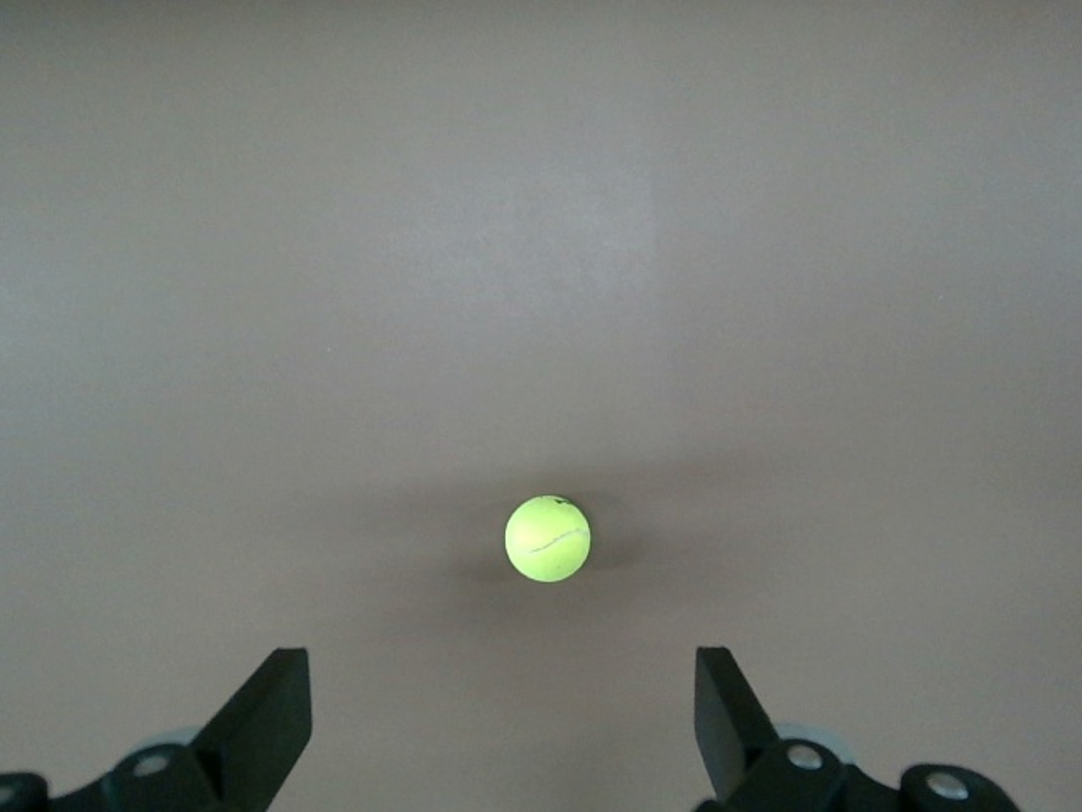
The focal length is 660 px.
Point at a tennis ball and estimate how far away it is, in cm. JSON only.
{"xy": [546, 528], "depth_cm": 52.7}
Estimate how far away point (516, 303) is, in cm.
54.0
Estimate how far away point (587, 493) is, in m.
0.56
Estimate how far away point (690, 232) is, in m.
0.53
